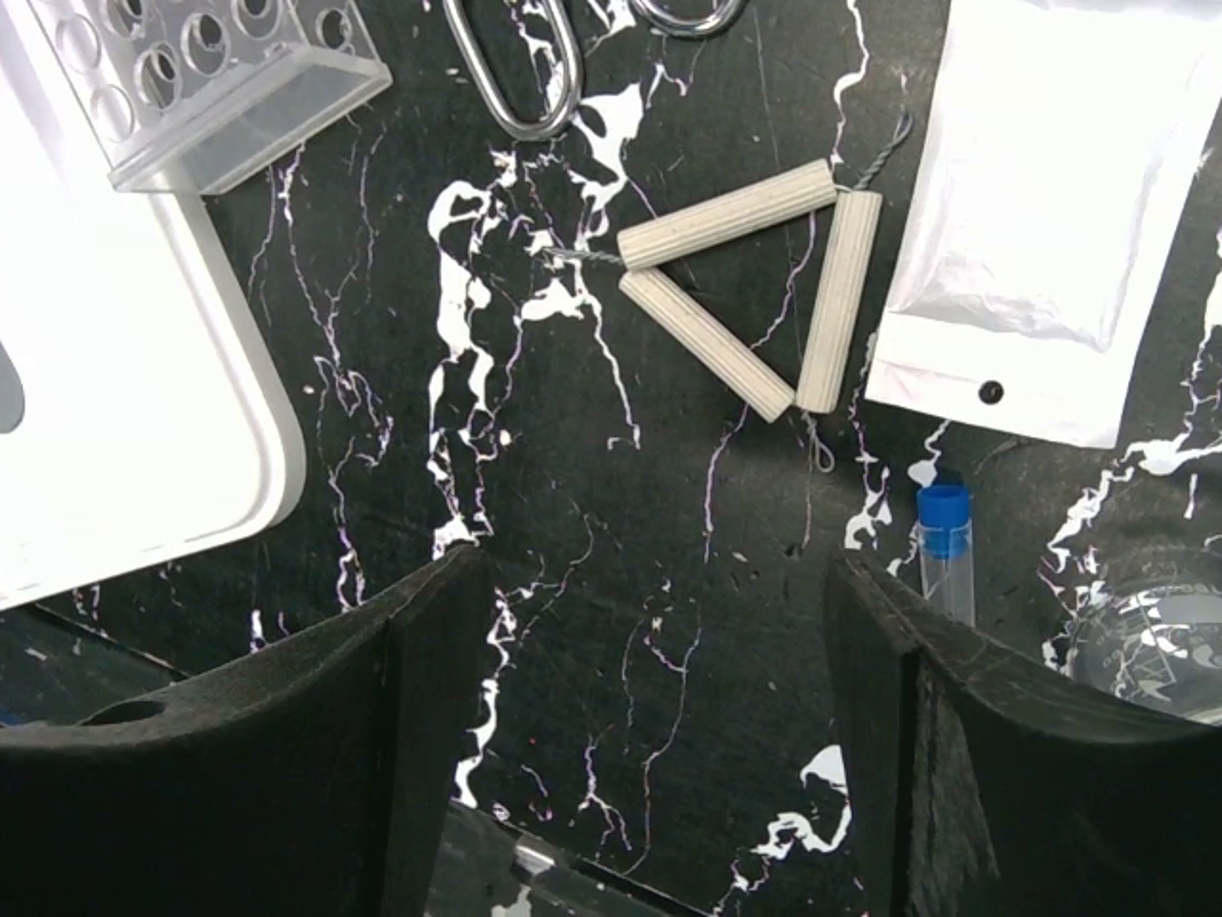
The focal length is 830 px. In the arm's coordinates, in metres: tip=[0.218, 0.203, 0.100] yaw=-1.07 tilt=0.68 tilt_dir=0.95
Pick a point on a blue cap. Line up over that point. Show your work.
Blue cap: at (944, 501)
Spot straight below the gripper: (765, 450)
Gap right in the image ≈ 0.049 m
Gap up in the image ≈ -0.007 m
Image right, in the arm's axes = (cos(yaw), sin(yaw)) = (cos(-1.07), sin(-1.07)) = (0.480, -0.877)
Image up, in the arm's axes = (-sin(yaw), cos(yaw)) = (0.877, 0.480)
Move = gap right * image right + gap up * image up = 0.049 * (0.480, -0.877) + (-0.007) * (0.877, 0.480) = (0.017, -0.046) m
Target = tip + move = (0.218, 0.203) + (0.017, -0.046) = (0.235, 0.157) m
Distance to move = sqrt(0.017^2 + (-0.046)^2) = 0.049 m
Lined up before the move (within 0.02 m)? 0.049 >= 0.02, so no
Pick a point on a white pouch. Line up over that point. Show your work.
White pouch: at (1083, 81)
Spot straight below the gripper: (765, 450)
Gap right in the image ≈ 0.071 m
Gap up in the image ≈ 0.090 m
Image right, in the arm's axes = (cos(yaw), sin(yaw)) = (cos(-1.07), sin(-1.07)) = (0.480, -0.877)
Image up, in the arm's axes = (-sin(yaw), cos(yaw)) = (0.877, 0.480)
Move = gap right * image right + gap up * image up = 0.071 * (0.480, -0.877) + 0.090 * (0.877, 0.480) = (0.113, -0.019) m
Target = tip + move = (0.218, 0.203) + (0.113, -0.019) = (0.331, 0.184) m
Distance to move = sqrt(0.113^2 + (-0.019)^2) = 0.115 m
Lined up before the move (within 0.02 m)? 0.115 >= 0.02, so no
